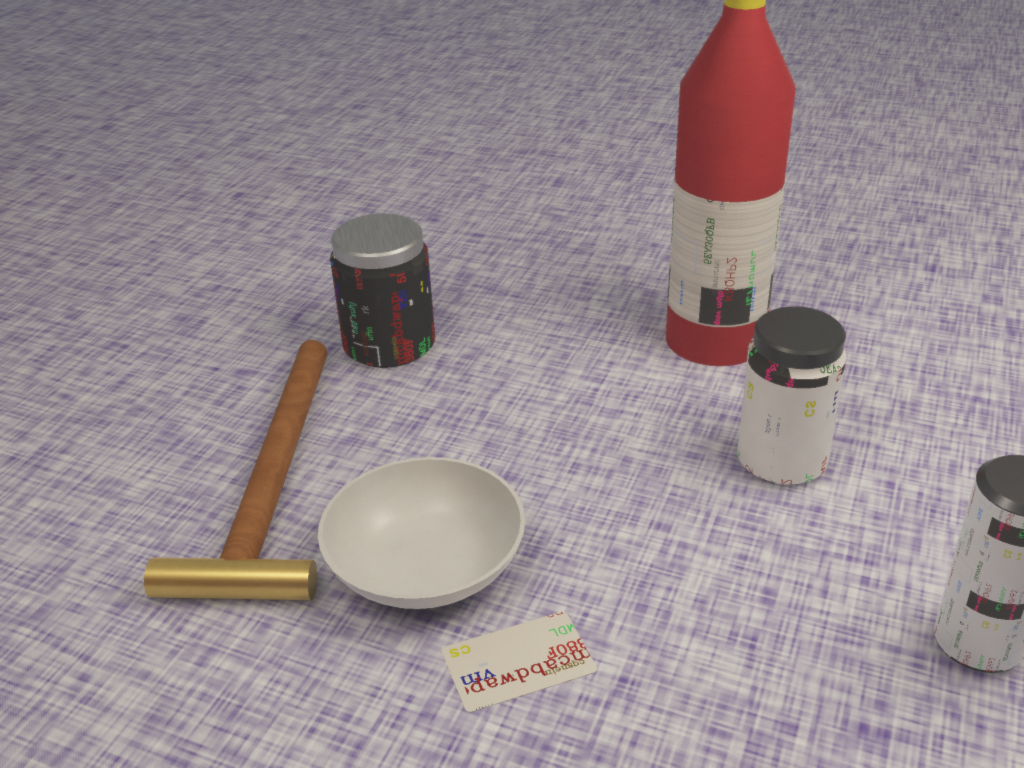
the card at x=517, y=661/the bottle at x=728, y=187 closer to camera ... The card.
distance from camera to the can at x=987, y=574 ... 63 centimetres.
the jar at x=791, y=394 depth estimate ... 77 centimetres.
the spot at pixel x=990, y=170 z distance from camera ... 125 centimetres.
the spot at pixel x=767, y=336 depth estimate ... 77 centimetres.
closer to viewer the spot at pixel x=291, y=376 vs the spot at pixel x=422, y=600 ... The spot at pixel x=422, y=600.
